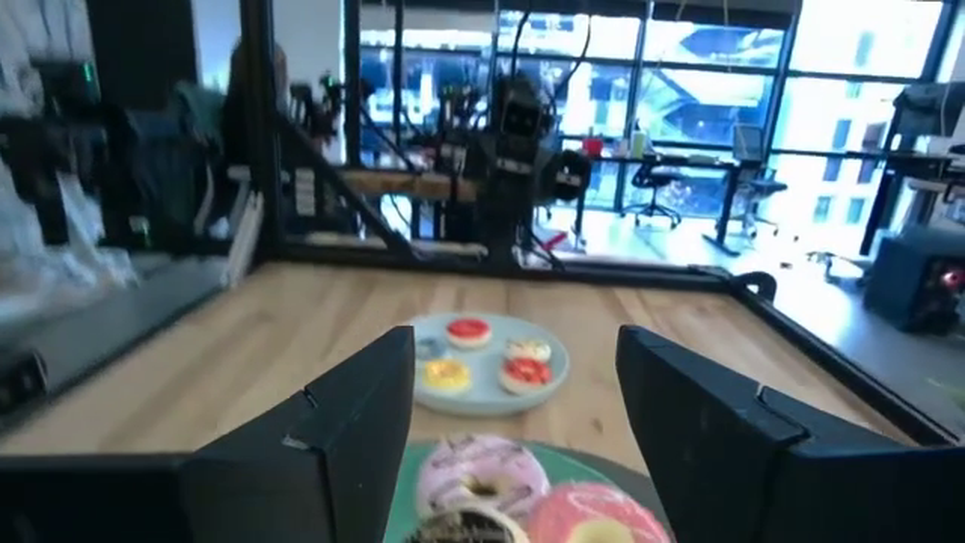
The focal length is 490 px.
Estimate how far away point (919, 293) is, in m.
2.90
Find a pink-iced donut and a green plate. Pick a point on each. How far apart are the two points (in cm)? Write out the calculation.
Pink-iced donut: at (480, 468), depth ≈ 30.7 cm
Green plate: at (564, 469), depth ≈ 32.6 cm
Difference across the image ≈ 5.7 cm
Depth difference = 32.6 - 30.7 = 1.9 cm
Straight-line distance = √(difference across the image² + depth difference²) = √(5.7² + 1.9²) = 6.0 cm
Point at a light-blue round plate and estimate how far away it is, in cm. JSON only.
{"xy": [484, 400], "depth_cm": 41.5}
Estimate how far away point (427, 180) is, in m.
1.72
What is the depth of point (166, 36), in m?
3.00
